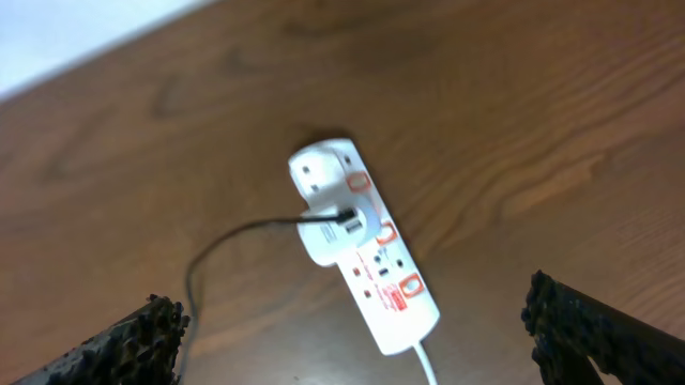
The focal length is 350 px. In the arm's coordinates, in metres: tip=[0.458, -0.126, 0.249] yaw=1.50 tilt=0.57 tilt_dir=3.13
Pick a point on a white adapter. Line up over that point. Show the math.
White adapter: pixel (360, 245)
Spot straight below the gripper: (349, 263)
Offset right in the image ≈ 0.010 m
Offset up in the image ≈ 0.017 m
Image right, in the arm's axes = (cos(yaw), sin(yaw)) = (cos(1.50), sin(1.50)) = (0.071, 0.997)
Image up, in the arm's axes = (-sin(yaw), cos(yaw)) = (-0.997, 0.071)
Move = offset right × image right + offset up × image up = 0.010 × (0.071, 0.997) + 0.017 × (-0.997, 0.071) = (-0.016, 0.011) m
New position = tip + move = (0.458, -0.126) + (-0.016, 0.011) = (0.442, -0.115) m
Length of the move = √((-0.016)² + 0.011²) = 0.019 m
Lined up before moving (within 0.02 m)? 0.019 < 0.02, so yes
